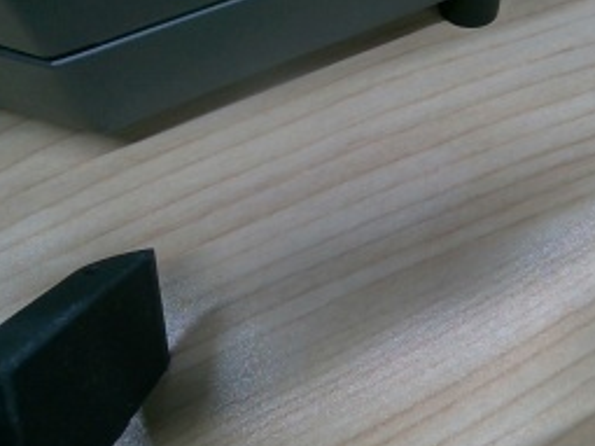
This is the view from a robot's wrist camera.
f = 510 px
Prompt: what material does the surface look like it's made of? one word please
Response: wood

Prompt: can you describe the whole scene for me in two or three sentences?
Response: a light wooden surface with visible grain fills most of the view. a dark grey or black object with a flat, angled edge sits along the top left, with a small black rounded piece near the top right. a black finger-like block, likely part of the gripper, pokes in from the lower left.

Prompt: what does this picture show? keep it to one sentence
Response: a close-up of a pale wood-grain surface with a dark angular object at the top and a black block-like piece at the lower left.

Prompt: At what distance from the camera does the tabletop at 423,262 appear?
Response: 126 mm.

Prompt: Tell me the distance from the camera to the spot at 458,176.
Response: 139 mm.

